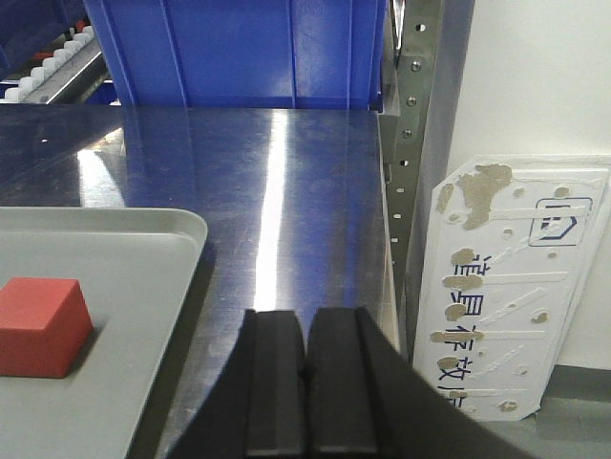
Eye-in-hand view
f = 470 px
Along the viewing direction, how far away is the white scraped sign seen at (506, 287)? About 36.4 inches.
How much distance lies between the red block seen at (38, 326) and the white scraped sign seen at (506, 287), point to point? About 34.5 inches.
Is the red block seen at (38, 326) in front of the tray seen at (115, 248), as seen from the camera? Yes.
